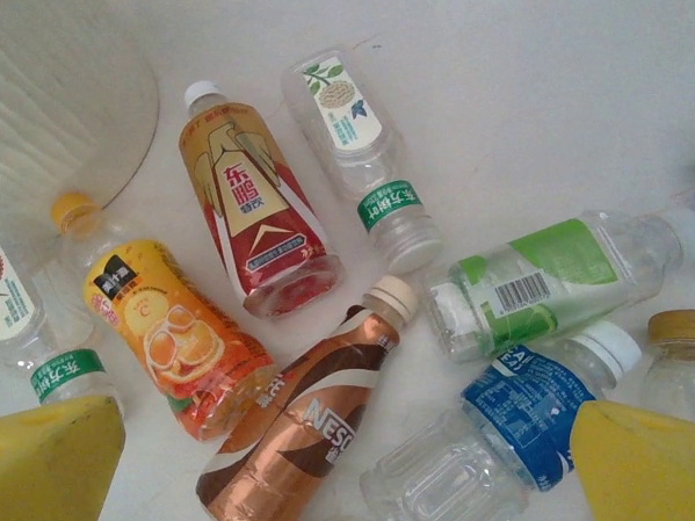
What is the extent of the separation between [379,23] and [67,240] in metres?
0.299

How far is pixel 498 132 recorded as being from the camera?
0.338 m

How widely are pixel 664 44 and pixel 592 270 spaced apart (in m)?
0.223

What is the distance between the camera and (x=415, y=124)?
1.147ft

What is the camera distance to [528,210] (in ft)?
1.034

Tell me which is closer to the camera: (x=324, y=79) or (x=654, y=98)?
(x=324, y=79)

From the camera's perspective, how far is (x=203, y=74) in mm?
397

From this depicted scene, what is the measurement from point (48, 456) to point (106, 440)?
0.056ft

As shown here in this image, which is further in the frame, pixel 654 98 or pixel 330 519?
pixel 654 98

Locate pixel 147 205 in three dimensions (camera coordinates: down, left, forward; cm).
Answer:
(-4.4, 16.0, 36.1)

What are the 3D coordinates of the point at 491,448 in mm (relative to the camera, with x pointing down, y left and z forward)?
(88, -68, 214)

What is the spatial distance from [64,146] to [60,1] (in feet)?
0.287

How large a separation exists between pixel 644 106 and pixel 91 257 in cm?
39.4

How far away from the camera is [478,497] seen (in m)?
0.211

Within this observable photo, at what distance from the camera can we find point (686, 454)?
0.228ft

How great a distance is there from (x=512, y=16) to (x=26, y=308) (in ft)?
1.366

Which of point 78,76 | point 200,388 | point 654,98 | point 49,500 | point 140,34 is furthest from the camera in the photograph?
point 140,34

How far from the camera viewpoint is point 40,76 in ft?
0.864

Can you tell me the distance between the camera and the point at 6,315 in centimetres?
28.2

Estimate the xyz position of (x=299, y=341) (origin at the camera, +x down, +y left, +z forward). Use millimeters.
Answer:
(55, 32, 309)

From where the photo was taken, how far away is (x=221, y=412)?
0.811ft

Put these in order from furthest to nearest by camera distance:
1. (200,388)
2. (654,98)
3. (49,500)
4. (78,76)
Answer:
(654,98)
(78,76)
(200,388)
(49,500)

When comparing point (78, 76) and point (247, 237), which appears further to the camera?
point (78, 76)
